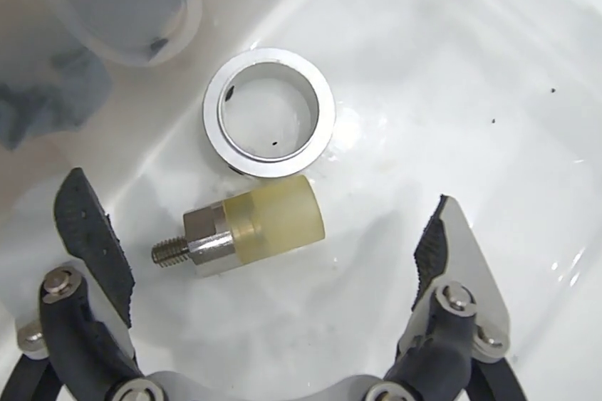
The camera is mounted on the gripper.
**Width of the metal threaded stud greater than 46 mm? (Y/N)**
N

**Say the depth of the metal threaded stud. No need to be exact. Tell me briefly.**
Roughly 115 mm from the viewpoint.

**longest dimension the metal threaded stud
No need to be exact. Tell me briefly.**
Approximately 67 mm.

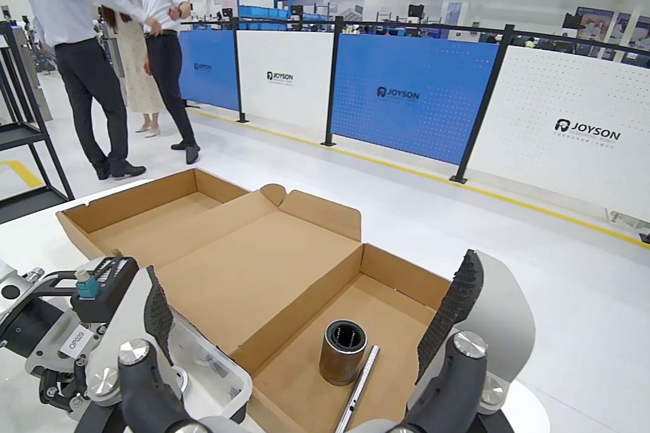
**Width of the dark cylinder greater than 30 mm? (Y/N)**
Y

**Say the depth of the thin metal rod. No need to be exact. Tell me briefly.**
Roughly 363 mm from the viewpoint.

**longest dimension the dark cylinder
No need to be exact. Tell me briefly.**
Approximately 82 mm.

